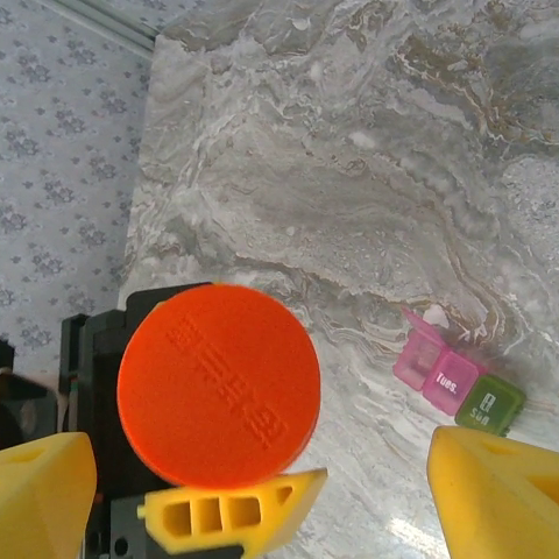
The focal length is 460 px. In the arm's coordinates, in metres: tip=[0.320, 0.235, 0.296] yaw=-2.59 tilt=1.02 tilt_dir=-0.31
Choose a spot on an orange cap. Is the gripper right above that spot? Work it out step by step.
Orange cap: pixel (220, 375)
Going straight down, the gripper lands at: (307, 446)
Gap right in the picture: about -0.016 m
Gap up in the picture: about 0.016 m
Picture right, in the arm's axes = (cos(yaw), sin(yaw)) = (cos(-2.59), sin(-2.59)) = (-0.852, -0.524)
Picture up, in the arm's axes = (-sin(yaw), cos(yaw)) = (0.524, -0.852)
Move = gap right * picture right + gap up * picture up = -0.016 * (-0.852, -0.524) + 0.016 * (0.524, -0.852) = (0.022, -0.005) m
Goal = tip + move = (0.320, 0.235) + (0.022, -0.005) = (0.342, 0.230) m
Length of the move = sqrt(0.022^2 + (-0.005)^2) = 0.023 m
Lined up (within 0.02 m)? 0.023 >= 0.02, so no
